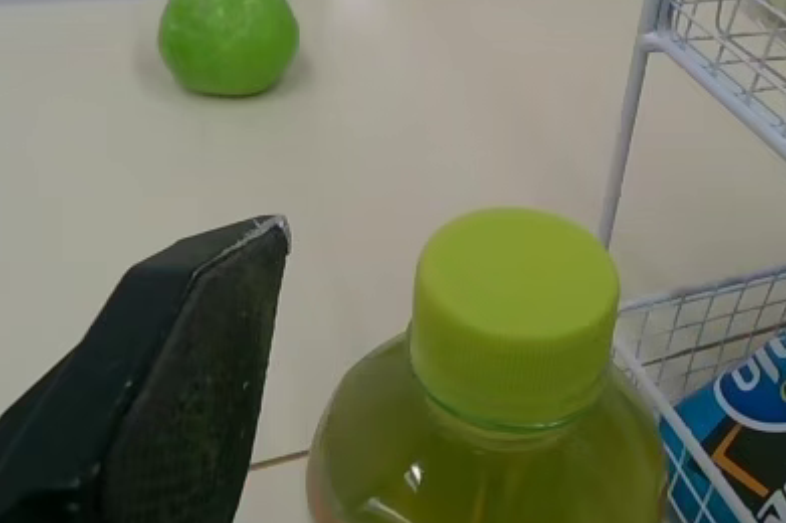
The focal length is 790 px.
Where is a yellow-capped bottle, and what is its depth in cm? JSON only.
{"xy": [485, 481], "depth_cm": 10.7}
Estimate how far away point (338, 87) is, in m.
0.464
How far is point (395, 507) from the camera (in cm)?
11.0
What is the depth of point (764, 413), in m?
0.215
